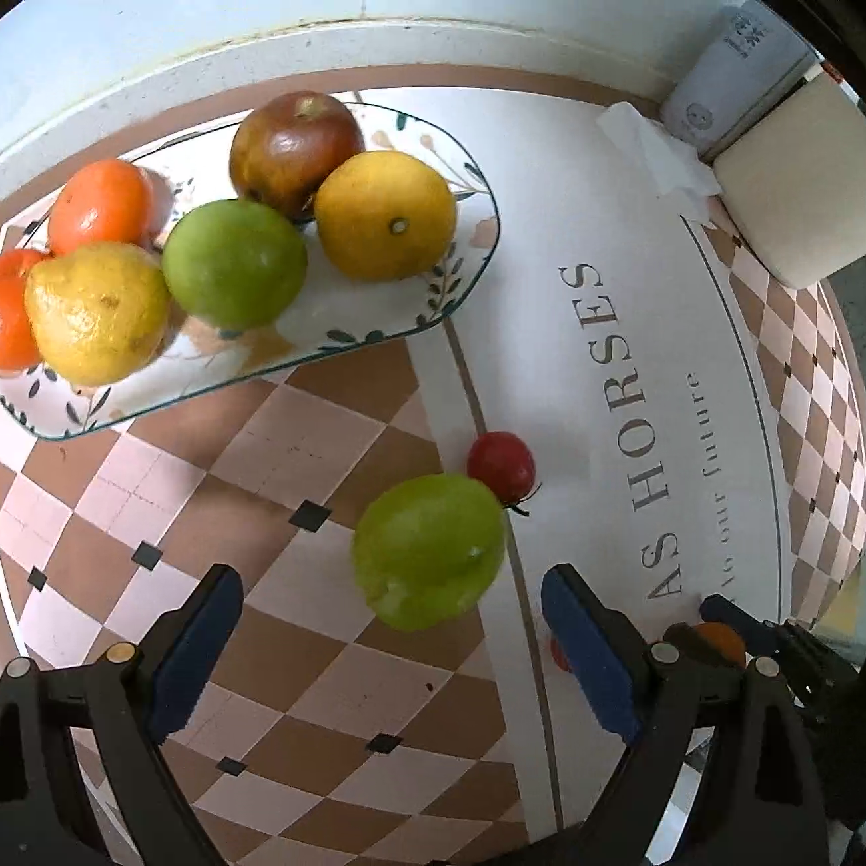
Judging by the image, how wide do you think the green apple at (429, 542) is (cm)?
5.4 centimetres
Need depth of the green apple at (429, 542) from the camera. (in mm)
124 millimetres
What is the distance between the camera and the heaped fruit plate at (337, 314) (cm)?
16.5 centimetres
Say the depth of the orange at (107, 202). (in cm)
12.3 centimetres
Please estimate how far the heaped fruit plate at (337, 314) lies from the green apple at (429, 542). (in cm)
10.2 centimetres
